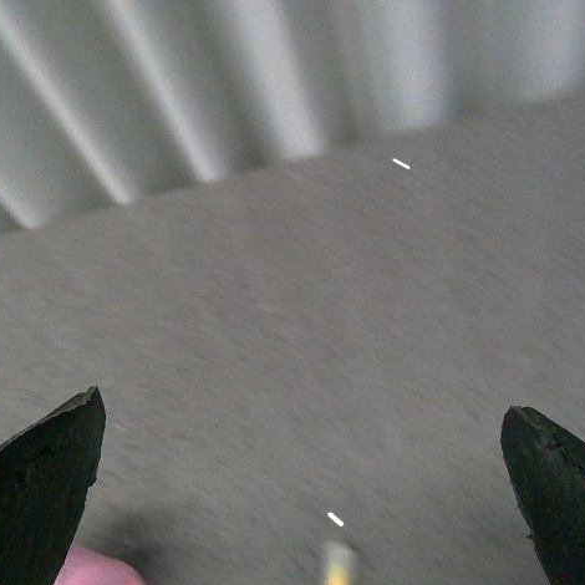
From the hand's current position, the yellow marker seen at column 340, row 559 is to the right.
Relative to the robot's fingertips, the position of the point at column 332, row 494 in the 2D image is lower.
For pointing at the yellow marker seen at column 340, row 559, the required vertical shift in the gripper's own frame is down.
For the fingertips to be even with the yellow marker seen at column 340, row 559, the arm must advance 0.090 metres.
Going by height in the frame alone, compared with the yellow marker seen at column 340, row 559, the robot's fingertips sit higher.
